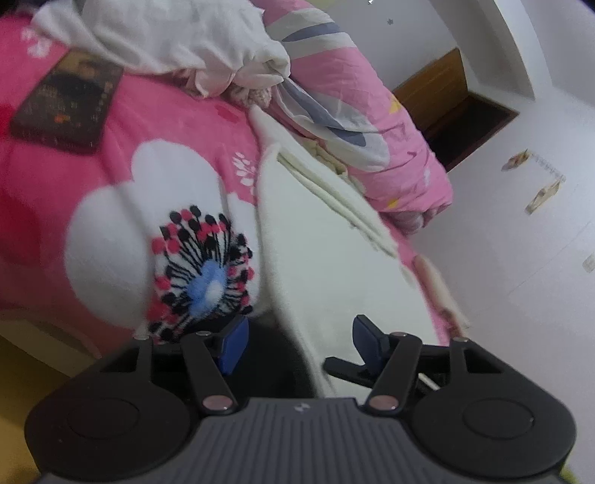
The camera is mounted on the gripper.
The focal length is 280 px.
1. From this vantage point, how far off is the pink flowered bed cover at [91, 193], in m?
0.141
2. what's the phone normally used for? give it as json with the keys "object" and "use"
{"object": "phone", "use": "making calls, messaging and running apps"}
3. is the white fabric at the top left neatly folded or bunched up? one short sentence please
it's bunched up in a loose heap.
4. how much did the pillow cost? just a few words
can't tell from the photo
